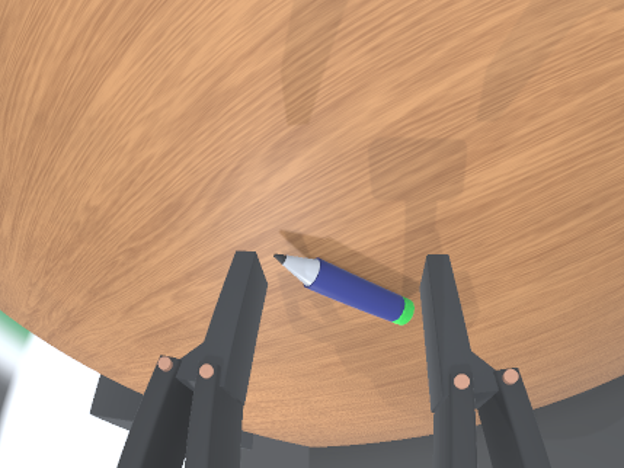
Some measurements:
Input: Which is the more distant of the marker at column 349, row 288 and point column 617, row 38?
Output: marker at column 349, row 288
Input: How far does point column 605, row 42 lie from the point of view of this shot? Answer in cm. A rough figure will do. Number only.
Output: 9
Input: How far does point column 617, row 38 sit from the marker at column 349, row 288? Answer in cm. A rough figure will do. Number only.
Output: 19
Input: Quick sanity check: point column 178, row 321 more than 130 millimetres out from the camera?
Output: Yes
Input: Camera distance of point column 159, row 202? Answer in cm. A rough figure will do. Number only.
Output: 18
